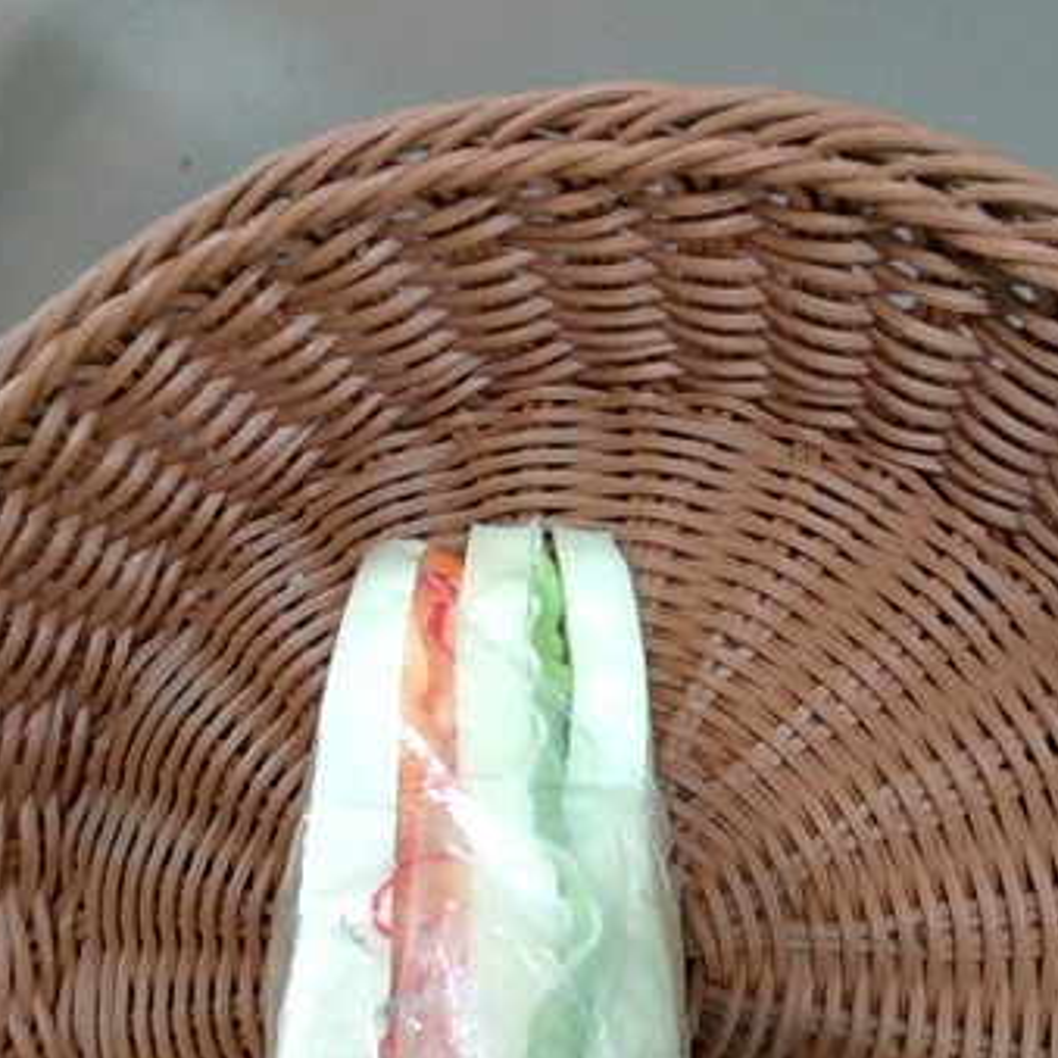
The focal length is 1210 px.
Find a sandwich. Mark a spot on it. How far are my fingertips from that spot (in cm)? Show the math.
Where the fingertips would meet: at (447, 1045), depth ≈ 16.3 cm
Sandwich: at (482, 950), depth ≈ 15.0 cm
Ahead = object depth - fingertip depth = 15.0 - 16.3 = -1.3 cm
Right of the fingertips ≈ 0.5 cm
Down from the fingertips ≈ -1.6 cm
Distance = √(ahead² + right² + down²) = √((-1.3)² + 0.5² + (-1.6)²) = 2.1 cm
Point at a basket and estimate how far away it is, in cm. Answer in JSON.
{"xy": [1031, 516], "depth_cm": 21.6}
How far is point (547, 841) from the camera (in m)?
0.16
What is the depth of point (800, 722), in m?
0.23
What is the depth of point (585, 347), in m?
0.23
